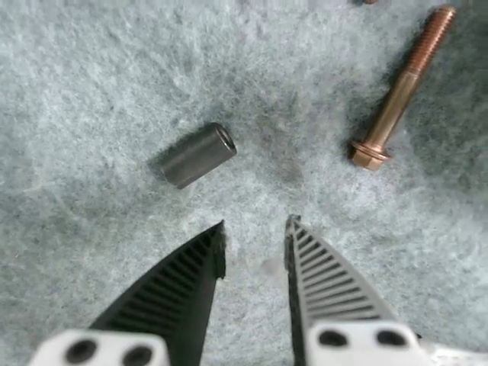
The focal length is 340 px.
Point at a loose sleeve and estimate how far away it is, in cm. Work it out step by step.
Pixel: (199, 155)
Endpoints: (163, 175), (229, 133)
Size in the image = sqrt((229 - 163)^2 + (175 - 133)^2) = 78 px
Physical size: about 3.9 cm
Depth = focal length * physical size / size in the image = 340 * 3.9 / 78 = 17.0 cm
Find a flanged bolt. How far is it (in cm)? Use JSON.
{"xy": [400, 94], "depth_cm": 15.5}
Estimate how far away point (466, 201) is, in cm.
19.2
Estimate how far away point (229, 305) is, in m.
0.23
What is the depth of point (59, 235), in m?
0.20
